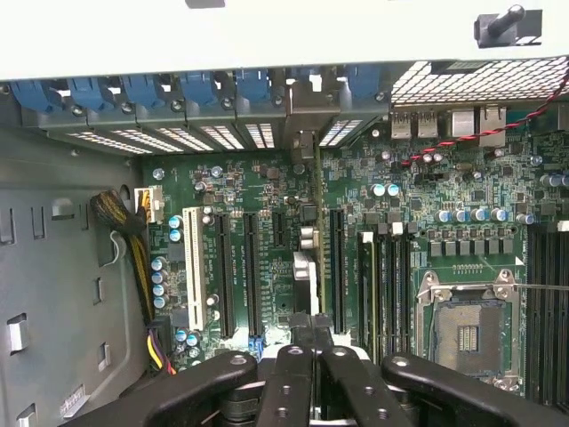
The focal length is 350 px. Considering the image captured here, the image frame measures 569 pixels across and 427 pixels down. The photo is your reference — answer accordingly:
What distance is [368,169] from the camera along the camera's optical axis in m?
0.249

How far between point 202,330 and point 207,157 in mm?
121

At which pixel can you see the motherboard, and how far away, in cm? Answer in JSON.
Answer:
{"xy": [427, 178], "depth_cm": 23.7}

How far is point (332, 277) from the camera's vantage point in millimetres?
252

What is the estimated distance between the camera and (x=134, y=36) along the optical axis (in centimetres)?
9.8

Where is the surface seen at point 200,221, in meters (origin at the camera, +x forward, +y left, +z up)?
(0.246, 0.058, -0.003)

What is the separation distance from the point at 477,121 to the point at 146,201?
0.714 ft

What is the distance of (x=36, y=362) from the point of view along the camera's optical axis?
0.146 m

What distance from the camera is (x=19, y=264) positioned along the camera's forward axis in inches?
5.44

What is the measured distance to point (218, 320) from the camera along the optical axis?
255 mm

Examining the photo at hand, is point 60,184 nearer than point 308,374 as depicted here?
No

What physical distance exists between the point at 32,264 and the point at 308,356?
0.121m

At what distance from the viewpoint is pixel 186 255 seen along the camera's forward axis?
240 mm

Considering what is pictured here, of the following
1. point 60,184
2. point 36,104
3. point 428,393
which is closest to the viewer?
point 428,393

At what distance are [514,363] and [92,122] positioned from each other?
311 mm

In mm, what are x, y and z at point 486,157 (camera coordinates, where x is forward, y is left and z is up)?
(244, -143, 42)

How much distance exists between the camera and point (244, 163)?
249 millimetres

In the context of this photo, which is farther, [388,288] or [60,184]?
[388,288]
